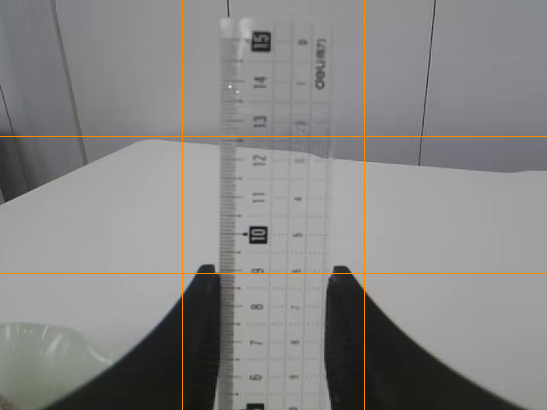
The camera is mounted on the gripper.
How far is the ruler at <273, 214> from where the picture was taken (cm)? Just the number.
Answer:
10.8
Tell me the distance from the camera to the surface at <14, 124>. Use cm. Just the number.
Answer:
132.1
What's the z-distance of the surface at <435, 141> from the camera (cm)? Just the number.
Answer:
83.6
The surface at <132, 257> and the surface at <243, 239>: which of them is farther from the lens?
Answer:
surface at <132, 257>
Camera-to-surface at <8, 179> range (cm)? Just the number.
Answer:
146.1
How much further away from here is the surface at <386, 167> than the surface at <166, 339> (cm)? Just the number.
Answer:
68.0
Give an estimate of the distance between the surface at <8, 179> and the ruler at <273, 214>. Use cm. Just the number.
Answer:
163.8
